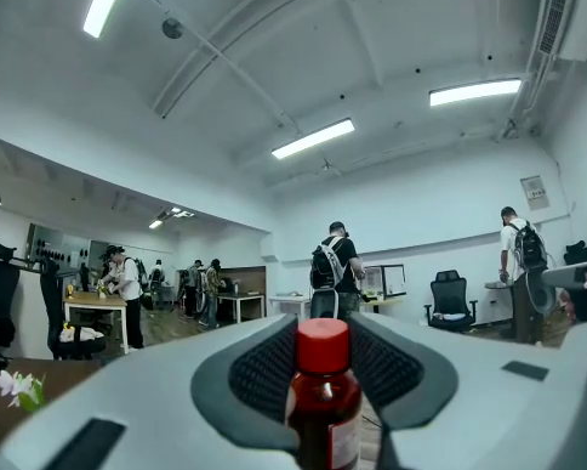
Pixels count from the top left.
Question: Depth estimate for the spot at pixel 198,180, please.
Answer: 278.7 centimetres.

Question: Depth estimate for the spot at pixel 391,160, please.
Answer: 294.0 centimetres.

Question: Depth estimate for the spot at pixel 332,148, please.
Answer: 301.7 centimetres.

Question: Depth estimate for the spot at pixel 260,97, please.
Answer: 218.4 centimetres.

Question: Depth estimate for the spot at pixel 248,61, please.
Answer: 165.5 centimetres.

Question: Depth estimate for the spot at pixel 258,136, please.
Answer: 293.4 centimetres.

